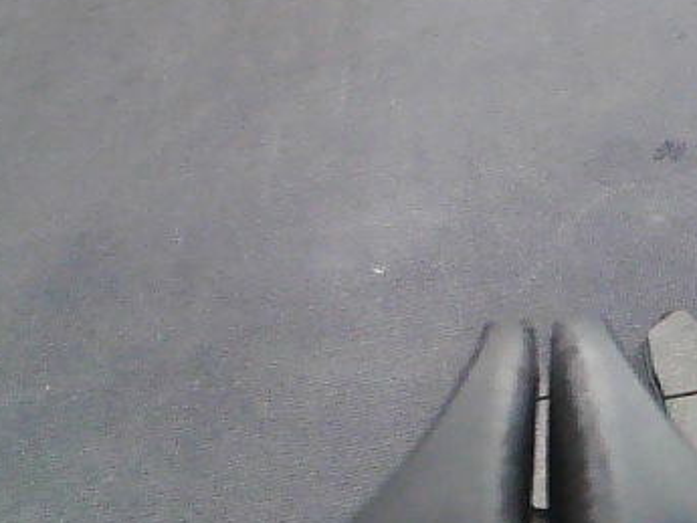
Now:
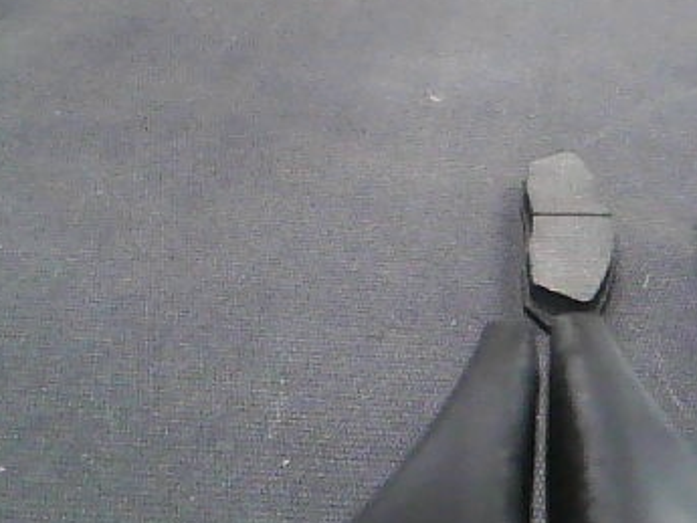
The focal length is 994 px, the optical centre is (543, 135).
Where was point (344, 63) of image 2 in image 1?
[287, 244]
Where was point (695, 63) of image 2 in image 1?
[603, 151]
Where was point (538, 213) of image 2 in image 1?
hidden
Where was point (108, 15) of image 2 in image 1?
[56, 241]
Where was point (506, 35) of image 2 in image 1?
[426, 161]
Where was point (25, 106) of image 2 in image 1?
[16, 387]
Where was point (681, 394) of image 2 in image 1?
out of view
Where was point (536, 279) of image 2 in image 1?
hidden
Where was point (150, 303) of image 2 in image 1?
out of view
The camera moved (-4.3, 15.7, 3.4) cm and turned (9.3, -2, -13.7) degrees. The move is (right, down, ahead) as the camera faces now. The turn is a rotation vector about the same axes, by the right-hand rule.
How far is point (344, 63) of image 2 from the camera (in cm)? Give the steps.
In image 1: (287, 244)
Lens distortion: small
With the camera's turn undone = (287, 244) rotated by (-9.3, 2, 13.7) degrees = (279, 347)
Shift in y = 347 - 63 = 284 px
Pixels from centre = 347 - 135 = 212 px
Depth = (focal length · move down - pixels from centre · move ahead) / shift = (994 · 15.7 - 212 · 3.4) / 284 = (15605.8 - 720.8) / 284 = 14885 / 284 = 52.4 cm
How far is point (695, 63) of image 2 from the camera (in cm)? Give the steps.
In image 1: (603, 151)
Lens distortion: small
With the camera's turn undone = (603, 151) rotated by (-9.3, 2, 13.7) degrees = (614, 331)
Shift in y = 331 - 63 = 268 px
Pixels from centre = 331 - 135 = 196 px
Depth = (focal length · move down - pixels from centre · move ahead) / shift = (994 · 15.7 - 196 · 3.4) / 268 = (15605.8 - 666.4) / 268 = 14939.4 / 268 = 55.7 cm
